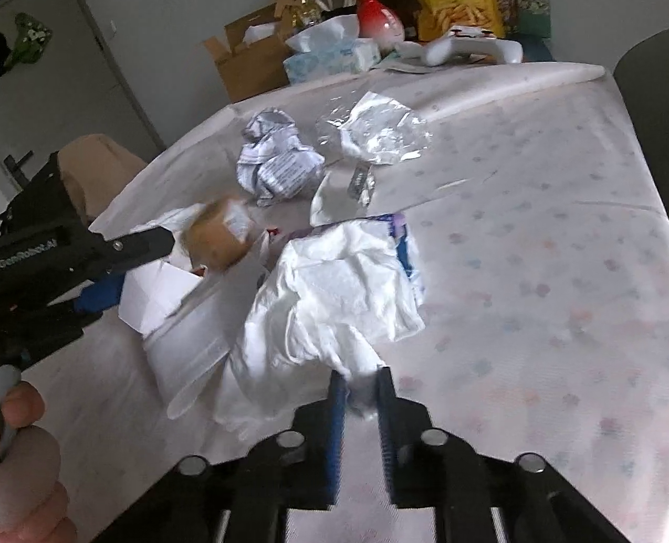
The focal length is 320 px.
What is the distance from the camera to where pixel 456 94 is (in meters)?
0.265

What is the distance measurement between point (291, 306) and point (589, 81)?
45.6 centimetres

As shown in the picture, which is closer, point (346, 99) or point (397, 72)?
point (346, 99)

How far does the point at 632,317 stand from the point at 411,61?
476 millimetres

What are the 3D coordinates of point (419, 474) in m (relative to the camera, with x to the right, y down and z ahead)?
(0.020, 0.048, 0.064)

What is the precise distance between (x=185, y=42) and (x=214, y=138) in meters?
1.093

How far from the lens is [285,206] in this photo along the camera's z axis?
24.1cm

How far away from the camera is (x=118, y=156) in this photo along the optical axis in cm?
56.7

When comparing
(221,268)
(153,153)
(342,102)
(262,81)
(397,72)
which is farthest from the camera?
(153,153)

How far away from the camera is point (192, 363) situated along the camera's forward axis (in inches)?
5.88

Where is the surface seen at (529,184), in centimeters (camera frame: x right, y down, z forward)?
(12.7, -6.0, 18.0)

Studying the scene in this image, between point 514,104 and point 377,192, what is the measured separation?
197 millimetres

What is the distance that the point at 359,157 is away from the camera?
229 mm

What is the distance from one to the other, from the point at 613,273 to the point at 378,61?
1.635ft

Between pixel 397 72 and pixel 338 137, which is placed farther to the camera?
pixel 397 72

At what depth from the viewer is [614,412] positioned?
0.083m

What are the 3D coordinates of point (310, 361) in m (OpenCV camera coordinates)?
(-0.009, 0.034, 0.121)

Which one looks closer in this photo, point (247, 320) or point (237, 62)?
point (247, 320)

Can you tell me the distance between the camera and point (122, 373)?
0.612ft

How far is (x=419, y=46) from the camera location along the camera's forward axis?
0.438 metres

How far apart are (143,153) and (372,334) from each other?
6.388 feet

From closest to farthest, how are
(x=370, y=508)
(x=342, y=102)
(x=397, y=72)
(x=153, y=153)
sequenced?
(x=370, y=508) < (x=342, y=102) < (x=397, y=72) < (x=153, y=153)

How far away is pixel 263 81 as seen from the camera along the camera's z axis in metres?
0.543
